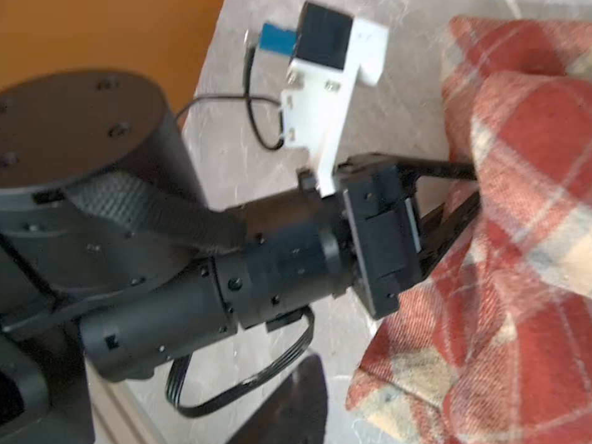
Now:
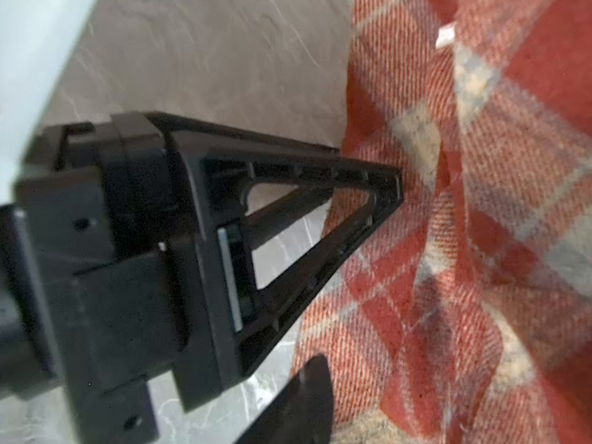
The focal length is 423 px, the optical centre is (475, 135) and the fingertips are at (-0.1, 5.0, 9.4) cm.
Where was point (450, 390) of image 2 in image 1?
[473, 338]
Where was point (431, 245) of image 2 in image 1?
[475, 242]
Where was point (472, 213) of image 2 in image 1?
[487, 220]
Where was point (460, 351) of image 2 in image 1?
[482, 314]
